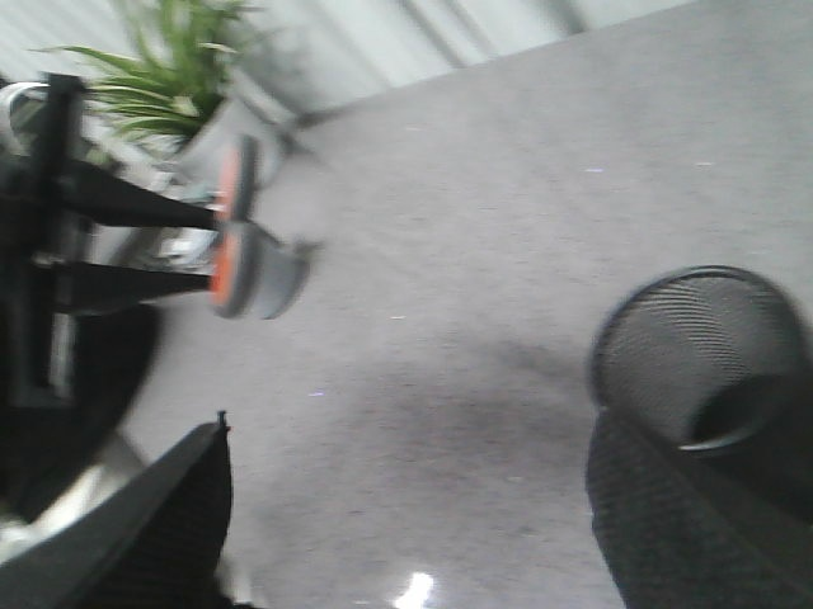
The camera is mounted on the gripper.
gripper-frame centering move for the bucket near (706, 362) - right by 15.7 cm, down by 7.9 cm
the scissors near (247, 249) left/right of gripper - left
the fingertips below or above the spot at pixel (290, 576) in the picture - above
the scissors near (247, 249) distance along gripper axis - 19.0 cm
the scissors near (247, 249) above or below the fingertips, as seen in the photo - above
